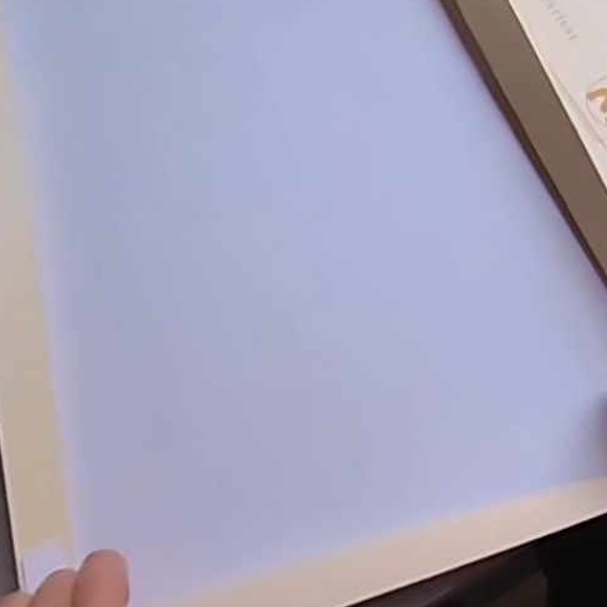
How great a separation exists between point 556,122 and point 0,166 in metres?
0.311

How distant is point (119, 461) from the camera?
0.407 meters

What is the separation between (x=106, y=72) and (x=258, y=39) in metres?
0.097

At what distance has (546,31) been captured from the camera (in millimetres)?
485

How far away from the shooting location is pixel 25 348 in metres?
0.397

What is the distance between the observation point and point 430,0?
17.10 inches

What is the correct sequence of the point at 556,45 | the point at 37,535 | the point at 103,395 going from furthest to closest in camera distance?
1. the point at 556,45
2. the point at 103,395
3. the point at 37,535

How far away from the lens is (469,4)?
416mm

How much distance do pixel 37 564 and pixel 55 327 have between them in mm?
117

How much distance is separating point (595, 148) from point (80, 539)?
1.229 ft

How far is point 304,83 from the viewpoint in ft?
1.483

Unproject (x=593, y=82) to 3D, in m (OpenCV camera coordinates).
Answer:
(0.196, -0.149, 0.461)

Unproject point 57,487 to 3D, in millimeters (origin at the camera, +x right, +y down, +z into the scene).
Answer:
(-123, 91, 389)

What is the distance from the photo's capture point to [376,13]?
0.442 m

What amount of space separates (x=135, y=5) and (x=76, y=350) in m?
0.219

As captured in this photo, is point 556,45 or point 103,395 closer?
point 103,395

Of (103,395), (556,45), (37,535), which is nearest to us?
(37,535)

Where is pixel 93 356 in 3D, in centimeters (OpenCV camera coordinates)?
(-11.5, 2.8, 41.4)

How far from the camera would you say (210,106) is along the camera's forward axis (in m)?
0.449

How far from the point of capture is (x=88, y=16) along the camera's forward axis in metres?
0.445

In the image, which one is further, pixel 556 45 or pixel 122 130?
pixel 556 45

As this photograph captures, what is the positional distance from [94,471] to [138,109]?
8.25 inches

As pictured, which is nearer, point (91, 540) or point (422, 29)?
point (91, 540)
